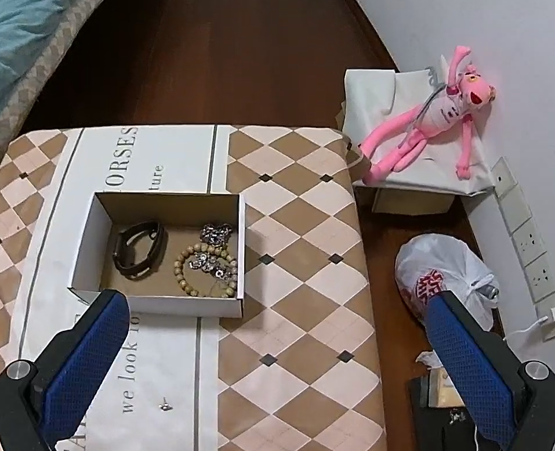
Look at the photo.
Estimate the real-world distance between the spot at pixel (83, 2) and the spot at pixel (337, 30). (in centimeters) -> 116.6 centimeters
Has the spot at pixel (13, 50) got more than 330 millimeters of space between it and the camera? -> yes
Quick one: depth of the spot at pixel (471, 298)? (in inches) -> 27.5 inches
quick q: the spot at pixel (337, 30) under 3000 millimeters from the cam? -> yes
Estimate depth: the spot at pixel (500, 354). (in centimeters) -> 7.4 centimeters
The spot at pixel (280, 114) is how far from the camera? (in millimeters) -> 1191 millimeters
